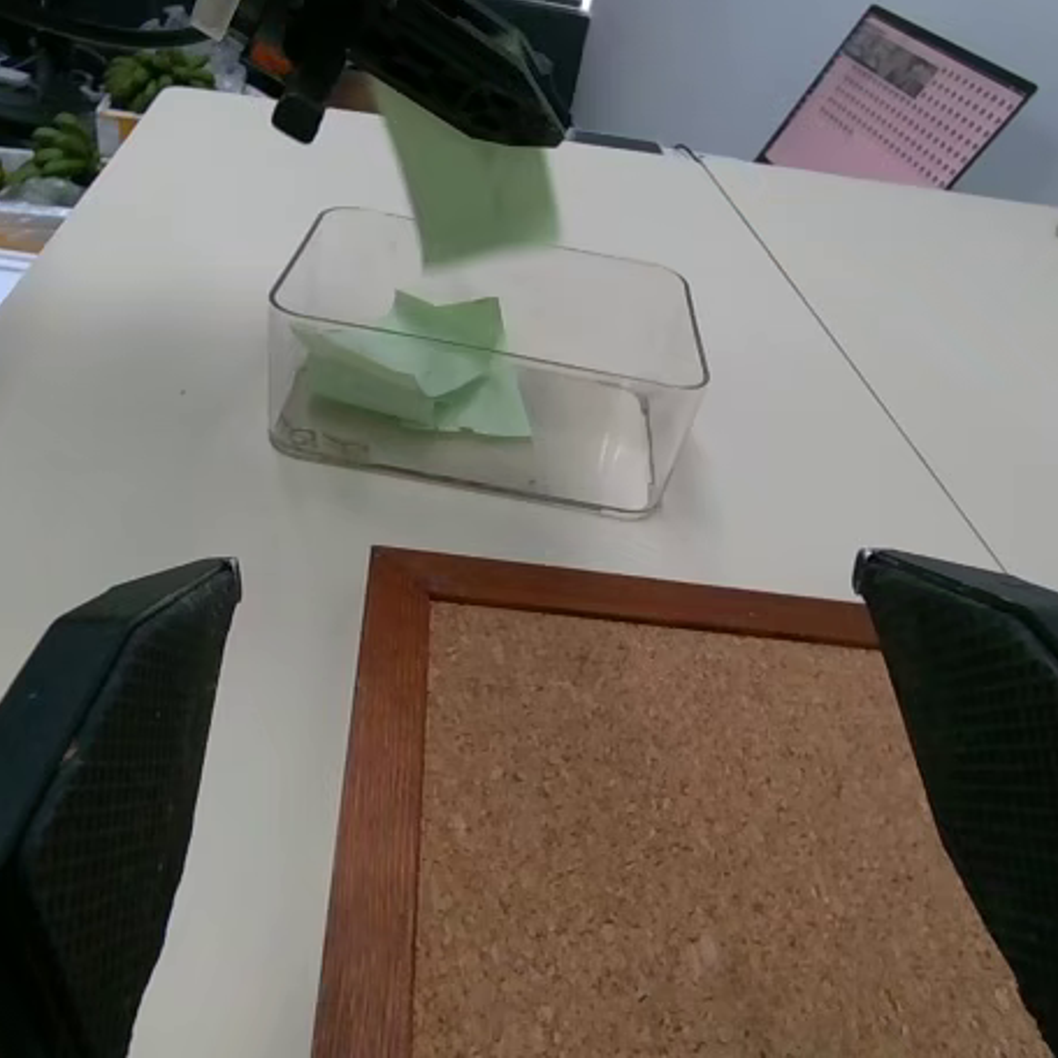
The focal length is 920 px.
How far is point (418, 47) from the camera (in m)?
0.255
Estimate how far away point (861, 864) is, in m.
0.210
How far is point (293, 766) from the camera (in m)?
0.215
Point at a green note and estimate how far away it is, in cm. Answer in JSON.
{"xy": [479, 193], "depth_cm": 30.5}
